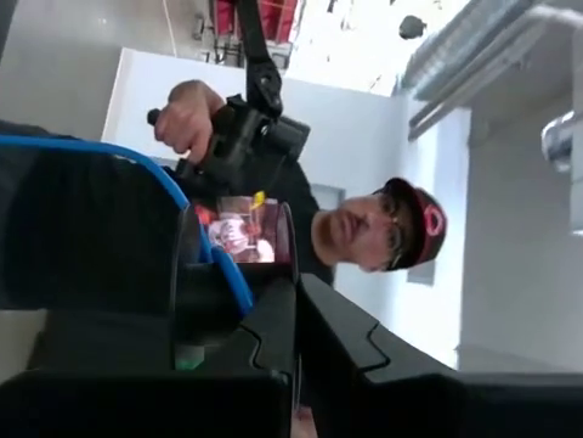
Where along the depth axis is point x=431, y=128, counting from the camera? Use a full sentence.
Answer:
Point x=431, y=128 has a depth from the camera of 378 cm.
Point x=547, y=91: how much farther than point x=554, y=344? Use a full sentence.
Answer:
Subtracting the depth of point x=554, y=344 from that of point x=547, y=91 gives 41 cm.
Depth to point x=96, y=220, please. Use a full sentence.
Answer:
From the lens, point x=96, y=220 is about 74 cm away.
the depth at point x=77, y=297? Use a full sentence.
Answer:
The depth of point x=77, y=297 is 73 cm.
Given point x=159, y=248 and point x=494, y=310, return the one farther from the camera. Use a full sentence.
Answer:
Given point x=159, y=248 and point x=494, y=310, the farther one from the lens is point x=494, y=310.
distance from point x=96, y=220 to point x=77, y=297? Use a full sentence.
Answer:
Measured point to point, point x=96, y=220 and point x=77, y=297 are 15 cm apart.
